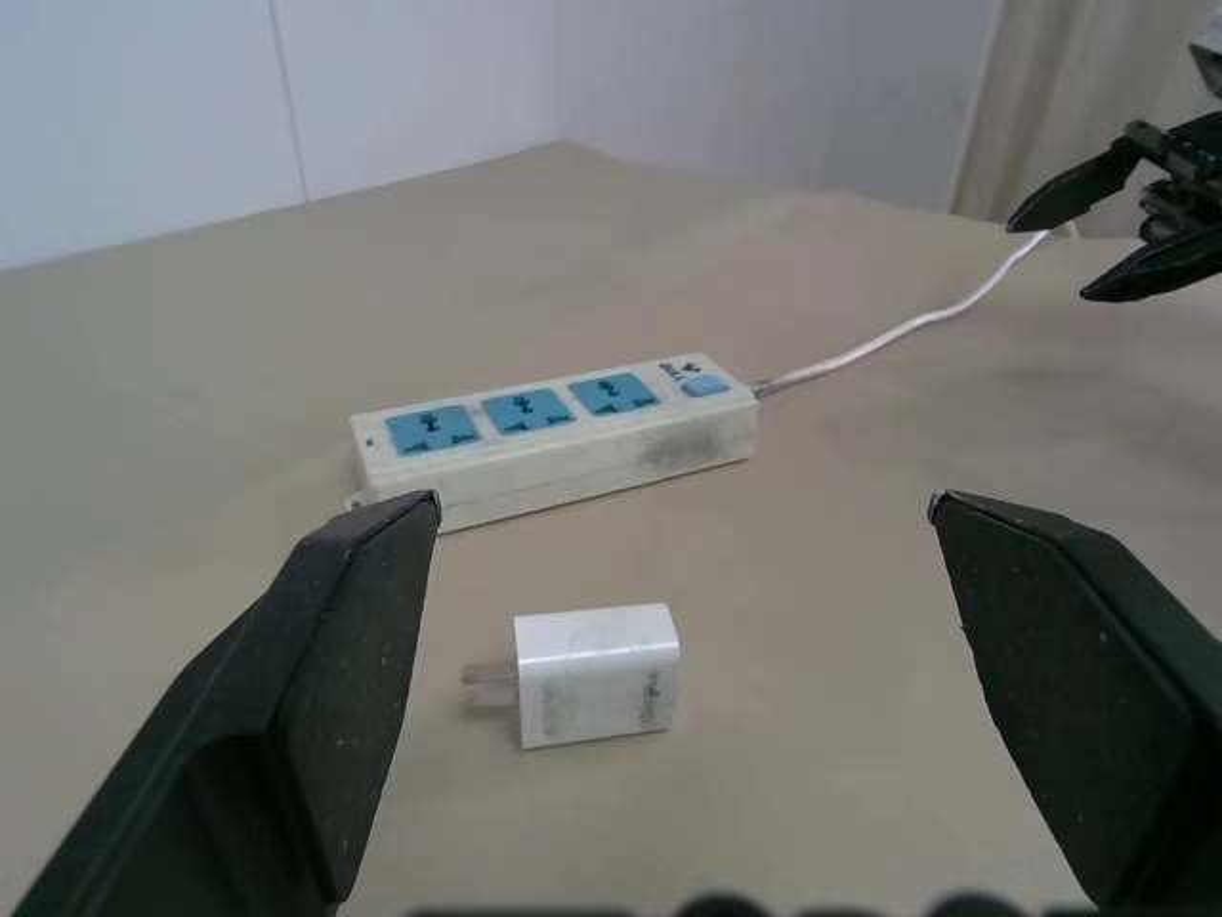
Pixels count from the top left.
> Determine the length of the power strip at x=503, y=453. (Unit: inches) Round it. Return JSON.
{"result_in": 7}
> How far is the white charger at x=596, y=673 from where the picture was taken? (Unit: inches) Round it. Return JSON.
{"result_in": 8}
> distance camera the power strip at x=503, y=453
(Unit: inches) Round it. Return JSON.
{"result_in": 11}
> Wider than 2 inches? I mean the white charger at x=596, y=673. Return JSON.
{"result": false}
